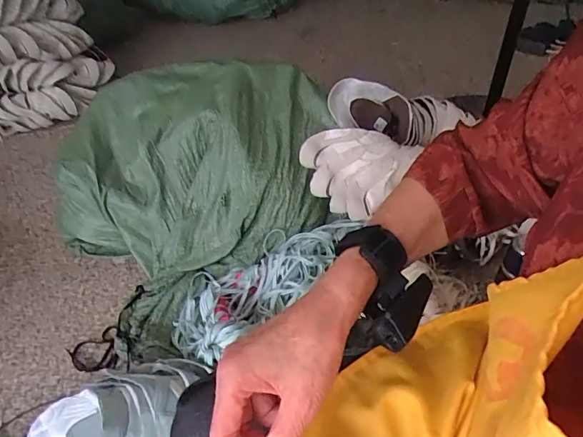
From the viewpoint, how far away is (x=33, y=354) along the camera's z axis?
0.90 metres

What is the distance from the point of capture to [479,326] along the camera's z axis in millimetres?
404

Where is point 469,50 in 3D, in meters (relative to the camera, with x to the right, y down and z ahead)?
(0.632, -0.599, 1.525)

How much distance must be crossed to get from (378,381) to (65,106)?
4.920 feet

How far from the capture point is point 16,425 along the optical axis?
0.80m

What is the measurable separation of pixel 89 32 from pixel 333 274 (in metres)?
1.50

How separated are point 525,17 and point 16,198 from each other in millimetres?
1493

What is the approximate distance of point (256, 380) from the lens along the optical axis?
0.29 meters

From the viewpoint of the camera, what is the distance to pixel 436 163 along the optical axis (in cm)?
37.7

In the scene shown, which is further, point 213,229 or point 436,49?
point 436,49

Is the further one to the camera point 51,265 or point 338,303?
point 51,265

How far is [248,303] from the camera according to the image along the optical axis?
851 mm

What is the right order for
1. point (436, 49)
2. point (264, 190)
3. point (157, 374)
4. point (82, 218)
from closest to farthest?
point (157, 374) → point (264, 190) → point (82, 218) → point (436, 49)

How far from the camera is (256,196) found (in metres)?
0.86

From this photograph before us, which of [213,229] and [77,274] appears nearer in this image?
[213,229]

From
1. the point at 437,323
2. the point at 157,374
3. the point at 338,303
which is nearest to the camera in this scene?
the point at 338,303

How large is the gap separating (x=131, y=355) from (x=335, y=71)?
1.16 metres

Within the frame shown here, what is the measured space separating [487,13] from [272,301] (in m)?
1.30

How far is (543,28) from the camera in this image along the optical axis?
3.560ft

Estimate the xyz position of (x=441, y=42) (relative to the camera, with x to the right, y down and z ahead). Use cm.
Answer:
(51.5, -60.6, 147.3)

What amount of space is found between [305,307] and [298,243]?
55.0 centimetres

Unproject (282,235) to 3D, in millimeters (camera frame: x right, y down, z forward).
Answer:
(-19, 35, 904)

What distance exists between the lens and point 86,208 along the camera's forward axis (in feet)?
3.29
